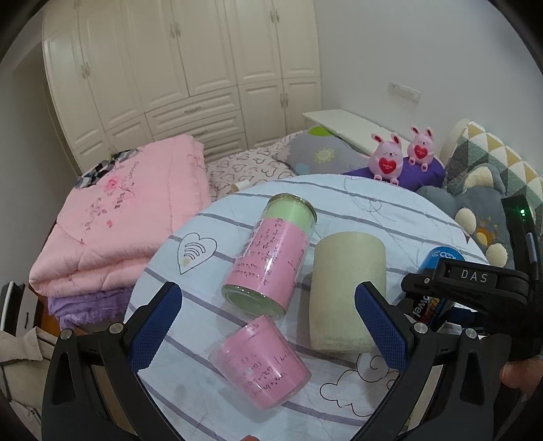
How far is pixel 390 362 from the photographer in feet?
0.20

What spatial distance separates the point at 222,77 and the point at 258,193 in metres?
1.54

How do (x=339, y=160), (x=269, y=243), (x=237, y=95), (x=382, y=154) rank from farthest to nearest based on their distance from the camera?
(x=237, y=95), (x=339, y=160), (x=382, y=154), (x=269, y=243)

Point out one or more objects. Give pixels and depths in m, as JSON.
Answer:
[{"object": "pink cup", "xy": [261, 366], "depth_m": 0.127}]

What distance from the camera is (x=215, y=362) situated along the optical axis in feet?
0.46

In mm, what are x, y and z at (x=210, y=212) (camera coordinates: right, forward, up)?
(-93, 336, 17)

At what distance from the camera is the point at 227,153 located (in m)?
1.80

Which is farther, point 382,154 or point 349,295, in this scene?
point 382,154

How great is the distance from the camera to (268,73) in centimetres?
144.5

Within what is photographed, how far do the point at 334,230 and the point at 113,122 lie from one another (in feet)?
6.06

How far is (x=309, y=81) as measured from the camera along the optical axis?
1580 mm

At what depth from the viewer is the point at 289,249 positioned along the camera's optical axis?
0.20 m

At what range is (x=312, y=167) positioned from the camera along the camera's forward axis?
102.9 cm

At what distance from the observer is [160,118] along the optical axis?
1.39 metres

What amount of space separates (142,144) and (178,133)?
333 millimetres

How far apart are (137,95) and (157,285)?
1686 millimetres

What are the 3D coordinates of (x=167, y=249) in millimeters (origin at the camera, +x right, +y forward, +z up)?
(-149, 289, -39)

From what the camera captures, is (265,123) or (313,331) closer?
(313,331)
